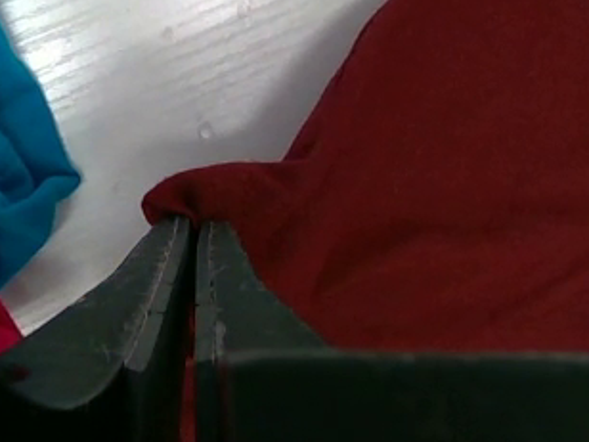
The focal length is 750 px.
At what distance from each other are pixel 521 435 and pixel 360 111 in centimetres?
18.1

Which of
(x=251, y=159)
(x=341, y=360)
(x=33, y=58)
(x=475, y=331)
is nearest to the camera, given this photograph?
(x=341, y=360)

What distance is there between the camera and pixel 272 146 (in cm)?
21.2

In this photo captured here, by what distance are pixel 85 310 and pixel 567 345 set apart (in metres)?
0.186

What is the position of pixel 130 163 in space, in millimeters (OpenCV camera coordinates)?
(-45, -16, 204)

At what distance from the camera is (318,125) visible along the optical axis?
0.208 meters

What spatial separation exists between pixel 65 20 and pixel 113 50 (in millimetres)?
15

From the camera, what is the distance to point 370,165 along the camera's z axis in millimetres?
214

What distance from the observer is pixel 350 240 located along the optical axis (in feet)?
0.714

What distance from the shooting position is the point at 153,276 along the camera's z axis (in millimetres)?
108

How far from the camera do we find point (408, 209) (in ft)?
0.722

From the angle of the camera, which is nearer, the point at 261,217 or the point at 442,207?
the point at 261,217

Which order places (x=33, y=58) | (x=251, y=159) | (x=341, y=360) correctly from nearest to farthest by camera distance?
(x=341, y=360) → (x=33, y=58) → (x=251, y=159)

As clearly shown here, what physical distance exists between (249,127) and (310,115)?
18mm

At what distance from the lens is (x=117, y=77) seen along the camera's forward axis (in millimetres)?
197

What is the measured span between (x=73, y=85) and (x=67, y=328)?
12.1cm

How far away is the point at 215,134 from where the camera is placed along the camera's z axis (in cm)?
20.7

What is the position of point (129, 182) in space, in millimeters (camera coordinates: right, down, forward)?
(-46, -11, 205)

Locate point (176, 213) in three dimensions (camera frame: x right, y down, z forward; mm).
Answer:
(-24, -2, 150)

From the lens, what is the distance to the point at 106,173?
0.665 feet

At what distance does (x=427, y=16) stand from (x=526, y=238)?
0.072 meters

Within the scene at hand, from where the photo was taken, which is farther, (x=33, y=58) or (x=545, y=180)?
(x=545, y=180)

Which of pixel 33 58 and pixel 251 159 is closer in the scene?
pixel 33 58
